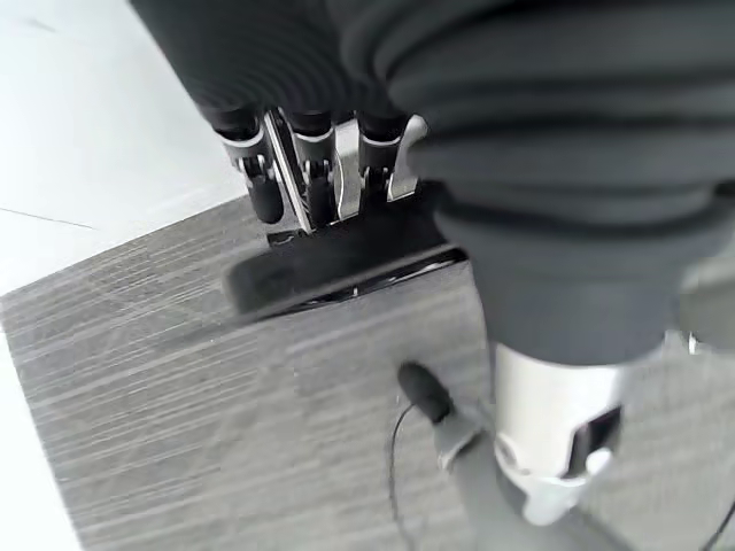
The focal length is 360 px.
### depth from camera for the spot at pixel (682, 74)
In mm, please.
About 64 millimeters.

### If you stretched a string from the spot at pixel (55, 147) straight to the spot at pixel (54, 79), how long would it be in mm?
About 122 millimeters.

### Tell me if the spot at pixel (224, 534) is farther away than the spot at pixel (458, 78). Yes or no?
Yes.

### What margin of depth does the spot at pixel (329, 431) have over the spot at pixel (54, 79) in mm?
About 417 millimeters.

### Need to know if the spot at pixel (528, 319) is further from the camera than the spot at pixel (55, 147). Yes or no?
No.

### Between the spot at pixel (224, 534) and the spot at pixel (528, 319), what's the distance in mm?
About 933 millimeters.

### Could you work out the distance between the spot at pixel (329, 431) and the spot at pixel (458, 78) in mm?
About 764 millimeters.

